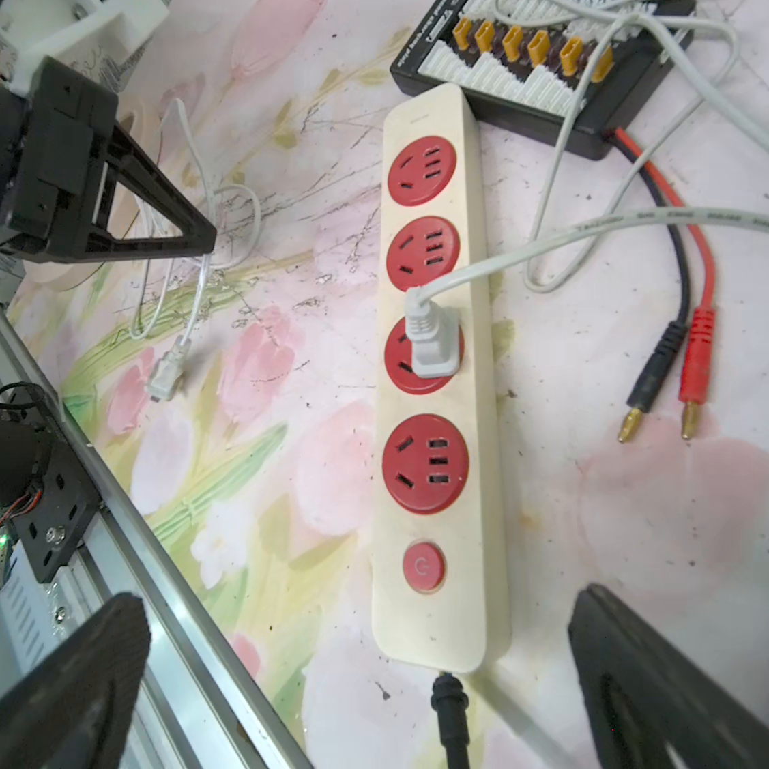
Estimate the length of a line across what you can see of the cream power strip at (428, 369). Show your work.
Physical span ~ 24.6 cm
Edges: (416, 102), (443, 670)
Apparent span = sqrt((443 - 416)**2 + (670 - 102)**2) = 569 px
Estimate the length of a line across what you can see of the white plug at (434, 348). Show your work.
Physical span ~ 3.1 cm
Edges: (431, 299), (437, 377)
Apparent span = sqrt((437 - 431)**2 + (377 - 299)**2) = 78 px
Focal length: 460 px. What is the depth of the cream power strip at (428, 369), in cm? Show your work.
Depth = focal length * physical span / apparent span = 460 * 24.6 / 569 = 19.9 cm
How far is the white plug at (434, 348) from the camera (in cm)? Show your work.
Depth = focal length * physical span / apparent span = 460 * 3.1 / 78 = 18.3 cm
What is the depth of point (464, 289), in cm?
20.0
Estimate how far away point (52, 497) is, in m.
0.355
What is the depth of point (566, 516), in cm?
17.9
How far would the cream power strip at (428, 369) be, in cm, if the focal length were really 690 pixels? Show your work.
Depth = focal length * physical span / apparent span = 690 * 24.6 / 569 = 29.8 cm
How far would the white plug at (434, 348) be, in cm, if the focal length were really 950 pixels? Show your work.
Depth = focal length * physical span / apparent span = 950 * 3.1 / 78 = 37.8 cm
